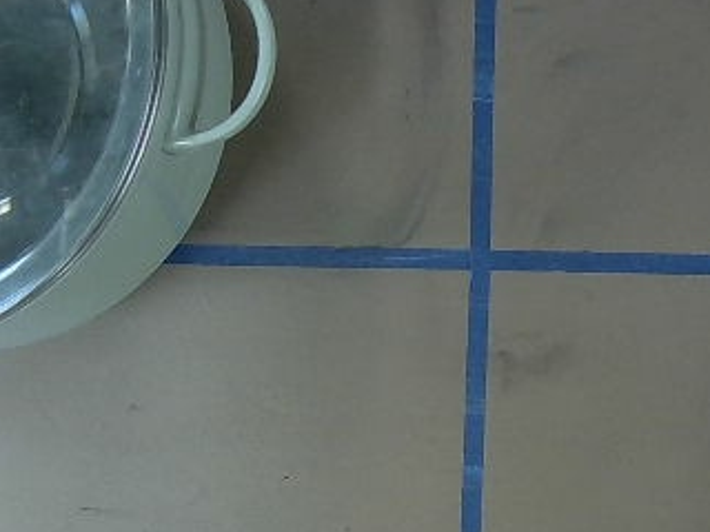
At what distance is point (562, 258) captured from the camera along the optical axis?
0.488 meters

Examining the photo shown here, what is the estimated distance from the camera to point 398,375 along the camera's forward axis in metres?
0.495

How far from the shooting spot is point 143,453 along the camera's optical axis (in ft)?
1.658

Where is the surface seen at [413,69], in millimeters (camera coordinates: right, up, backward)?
(28, 93, -492)

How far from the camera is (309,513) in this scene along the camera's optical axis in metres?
0.500

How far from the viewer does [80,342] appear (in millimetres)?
506

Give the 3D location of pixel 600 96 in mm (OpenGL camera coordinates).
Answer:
(116, 80, -485)

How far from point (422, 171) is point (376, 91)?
44 millimetres

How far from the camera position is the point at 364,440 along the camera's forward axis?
1.631 feet

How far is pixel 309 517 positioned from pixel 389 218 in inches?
5.98

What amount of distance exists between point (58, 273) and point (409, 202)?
0.182 meters

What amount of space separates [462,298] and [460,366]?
1.31 inches

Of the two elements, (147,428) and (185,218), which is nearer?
(185,218)

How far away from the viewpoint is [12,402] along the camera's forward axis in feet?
1.671

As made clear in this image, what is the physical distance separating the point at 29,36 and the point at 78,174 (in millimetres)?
55

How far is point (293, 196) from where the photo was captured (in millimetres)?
497

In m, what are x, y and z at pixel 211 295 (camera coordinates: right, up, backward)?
(-0.069, -0.015, -0.501)

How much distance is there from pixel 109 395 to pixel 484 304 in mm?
189

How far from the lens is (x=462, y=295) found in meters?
0.492
